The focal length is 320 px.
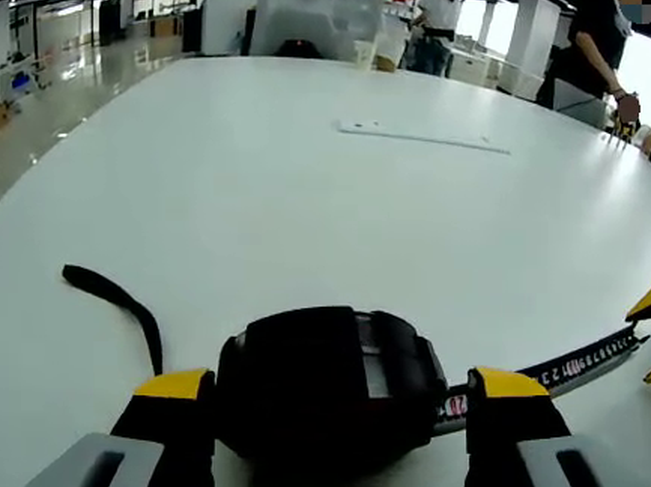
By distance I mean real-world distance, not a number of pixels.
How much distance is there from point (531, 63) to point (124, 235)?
21.495ft

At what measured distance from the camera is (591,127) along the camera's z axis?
1046 millimetres

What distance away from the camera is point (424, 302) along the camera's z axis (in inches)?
8.64

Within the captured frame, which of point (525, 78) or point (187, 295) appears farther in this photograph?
point (525, 78)

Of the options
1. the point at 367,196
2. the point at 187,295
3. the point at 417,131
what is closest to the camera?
the point at 187,295

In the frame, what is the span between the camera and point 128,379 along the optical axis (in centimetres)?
14.7

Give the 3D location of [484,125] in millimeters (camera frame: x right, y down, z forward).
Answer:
(338, -251, 583)

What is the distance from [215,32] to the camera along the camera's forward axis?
12.942 ft

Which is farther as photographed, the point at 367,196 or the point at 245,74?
the point at 245,74

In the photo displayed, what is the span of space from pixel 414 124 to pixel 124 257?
18.85 inches

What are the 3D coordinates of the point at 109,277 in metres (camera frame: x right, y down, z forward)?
(-0.168, 0.028, 0.203)

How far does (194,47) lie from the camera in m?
4.199

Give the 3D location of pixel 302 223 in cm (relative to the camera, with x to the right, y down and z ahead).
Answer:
(-2.0, -1.7, 27.3)

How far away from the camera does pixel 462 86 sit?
3.008ft

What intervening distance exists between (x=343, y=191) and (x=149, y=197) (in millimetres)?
198

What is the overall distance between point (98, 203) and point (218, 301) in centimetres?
19.2

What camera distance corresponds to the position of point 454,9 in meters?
2.103

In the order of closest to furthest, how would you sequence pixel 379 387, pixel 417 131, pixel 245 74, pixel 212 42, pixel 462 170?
pixel 379 387
pixel 462 170
pixel 417 131
pixel 245 74
pixel 212 42

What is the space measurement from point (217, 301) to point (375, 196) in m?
0.189

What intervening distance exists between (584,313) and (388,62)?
869 mm

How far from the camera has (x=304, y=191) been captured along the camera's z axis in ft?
1.018

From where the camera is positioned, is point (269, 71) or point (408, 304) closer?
point (408, 304)

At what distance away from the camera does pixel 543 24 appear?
3755 millimetres
